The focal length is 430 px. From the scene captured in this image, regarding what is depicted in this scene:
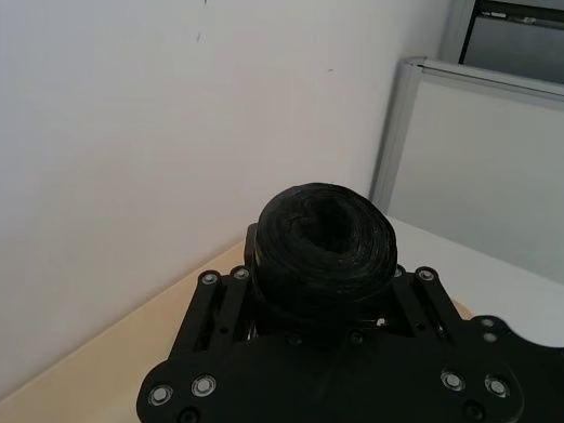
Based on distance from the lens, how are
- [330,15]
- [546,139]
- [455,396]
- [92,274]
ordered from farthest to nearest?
1. [546,139]
2. [330,15]
3. [92,274]
4. [455,396]

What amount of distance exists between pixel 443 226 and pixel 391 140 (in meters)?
0.186

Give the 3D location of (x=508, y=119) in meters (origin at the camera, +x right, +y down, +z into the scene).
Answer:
(0.345, -0.140, 0.628)

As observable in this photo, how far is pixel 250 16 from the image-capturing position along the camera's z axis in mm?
331

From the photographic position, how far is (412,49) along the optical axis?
0.684 metres

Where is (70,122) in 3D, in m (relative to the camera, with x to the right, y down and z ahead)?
(-0.120, -0.051, 0.245)

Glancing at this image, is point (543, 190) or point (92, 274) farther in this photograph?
point (543, 190)

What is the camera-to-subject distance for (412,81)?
672mm

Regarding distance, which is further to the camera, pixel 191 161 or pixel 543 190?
pixel 543 190

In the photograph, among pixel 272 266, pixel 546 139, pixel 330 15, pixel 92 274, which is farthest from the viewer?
pixel 546 139

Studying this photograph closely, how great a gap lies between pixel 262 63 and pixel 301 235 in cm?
26.5

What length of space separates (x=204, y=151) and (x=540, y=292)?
0.511 m

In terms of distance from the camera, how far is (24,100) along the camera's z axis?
21.9 cm

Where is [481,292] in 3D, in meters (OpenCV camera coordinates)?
(0.270, 0.110, 0.566)

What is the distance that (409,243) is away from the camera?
0.648 metres

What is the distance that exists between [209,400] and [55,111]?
191 mm

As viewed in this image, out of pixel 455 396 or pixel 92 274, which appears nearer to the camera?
pixel 455 396

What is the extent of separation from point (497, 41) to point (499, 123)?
0.694 ft

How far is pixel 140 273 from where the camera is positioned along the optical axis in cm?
35.1

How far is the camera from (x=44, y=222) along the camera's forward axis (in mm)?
258

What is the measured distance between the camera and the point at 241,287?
0.150m

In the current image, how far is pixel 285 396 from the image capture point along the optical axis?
4.43 inches

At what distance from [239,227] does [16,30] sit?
0.282 metres
